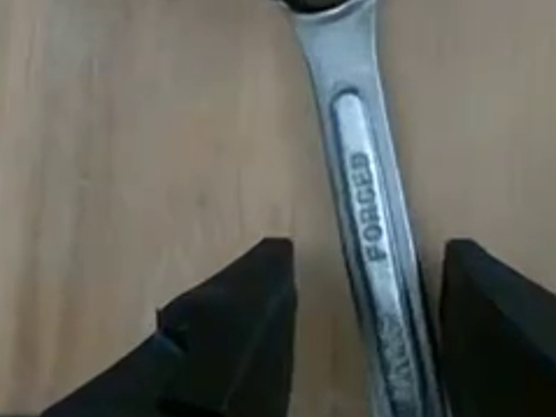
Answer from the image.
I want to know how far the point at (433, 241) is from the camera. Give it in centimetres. 10.6
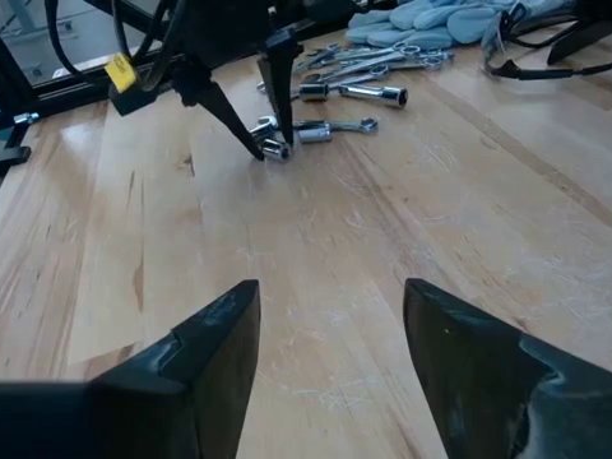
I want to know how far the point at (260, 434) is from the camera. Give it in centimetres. 18.1
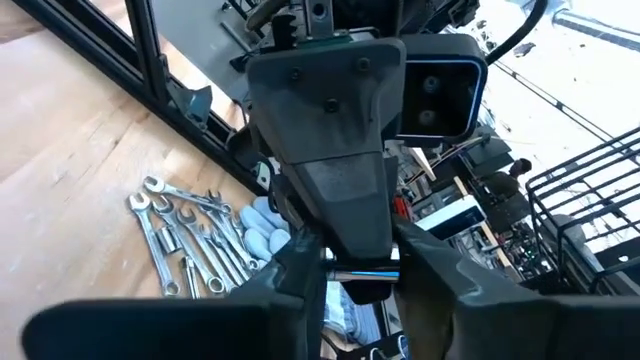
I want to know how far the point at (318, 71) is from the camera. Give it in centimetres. 11.4
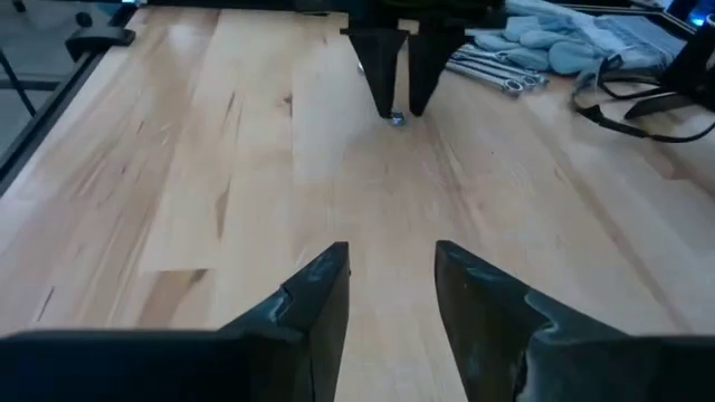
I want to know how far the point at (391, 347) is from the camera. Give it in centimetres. 18.8
